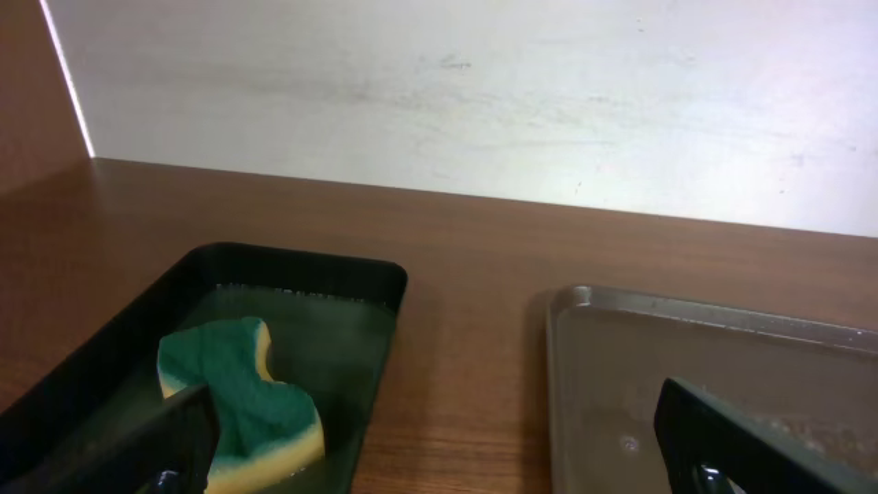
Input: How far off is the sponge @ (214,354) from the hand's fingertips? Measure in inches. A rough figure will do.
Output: 10 inches
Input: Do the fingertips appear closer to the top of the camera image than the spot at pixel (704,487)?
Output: Yes
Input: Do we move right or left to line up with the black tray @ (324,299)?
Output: Left
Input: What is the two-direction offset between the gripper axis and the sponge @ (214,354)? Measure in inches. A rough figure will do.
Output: Left: 6 inches; down: 5 inches
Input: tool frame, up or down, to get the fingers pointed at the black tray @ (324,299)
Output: Down
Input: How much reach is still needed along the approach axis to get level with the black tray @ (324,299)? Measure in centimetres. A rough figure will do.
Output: 27 centimetres
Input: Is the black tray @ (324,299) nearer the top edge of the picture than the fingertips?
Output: Yes
